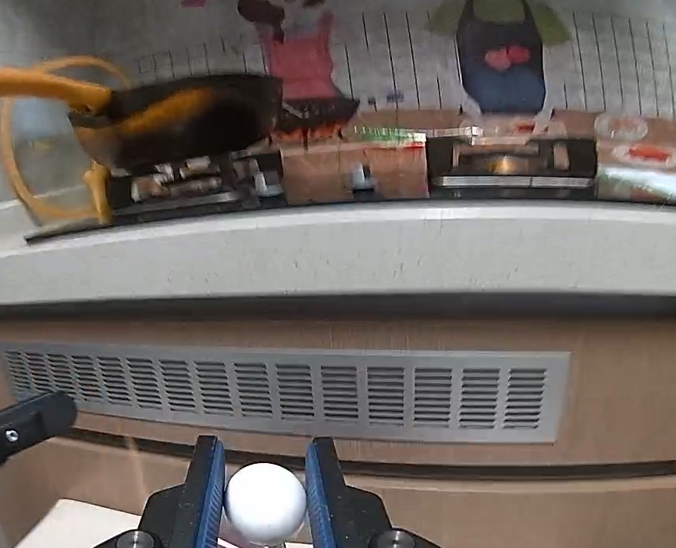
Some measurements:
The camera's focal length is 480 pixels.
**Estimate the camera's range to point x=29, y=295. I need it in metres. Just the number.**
0.40

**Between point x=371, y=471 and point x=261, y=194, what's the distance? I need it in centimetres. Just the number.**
29

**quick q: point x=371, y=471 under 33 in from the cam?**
yes

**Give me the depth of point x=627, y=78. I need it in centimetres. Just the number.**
75

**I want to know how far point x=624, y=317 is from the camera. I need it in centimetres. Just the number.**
32

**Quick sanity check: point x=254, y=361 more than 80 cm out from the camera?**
no

